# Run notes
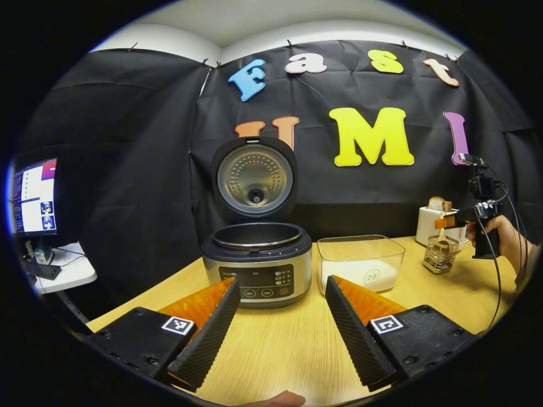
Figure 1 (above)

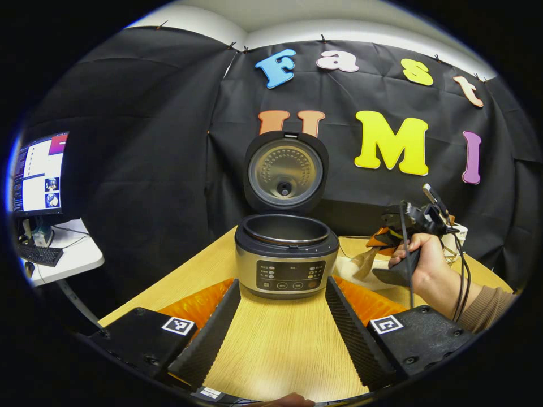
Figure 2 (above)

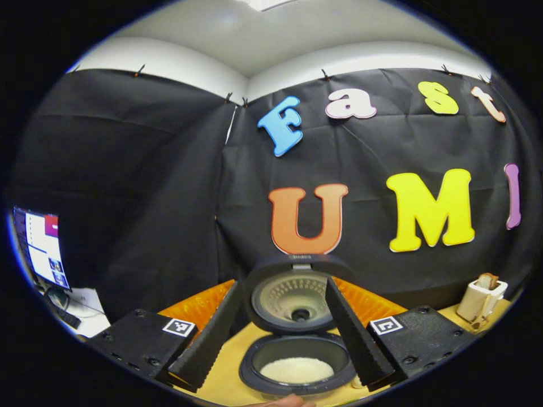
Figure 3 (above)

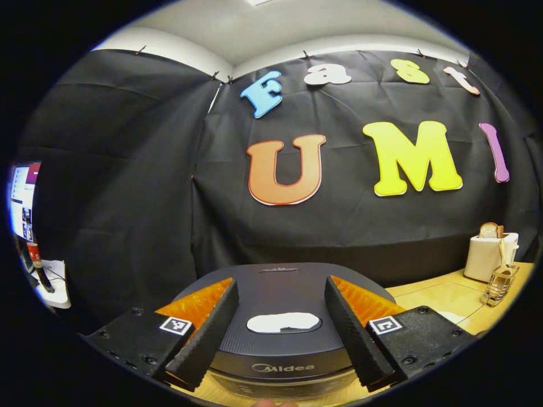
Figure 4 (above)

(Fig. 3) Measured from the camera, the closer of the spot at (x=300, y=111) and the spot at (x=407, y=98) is the spot at (x=407, y=98).
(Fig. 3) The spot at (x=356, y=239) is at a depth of 53.1 centimeters.
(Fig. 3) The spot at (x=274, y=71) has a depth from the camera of 116.7 centimeters.
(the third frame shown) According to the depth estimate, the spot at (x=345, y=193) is 57.9 centimeters from the camera.
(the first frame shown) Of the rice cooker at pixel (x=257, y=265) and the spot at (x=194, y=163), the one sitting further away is the spot at (x=194, y=163).
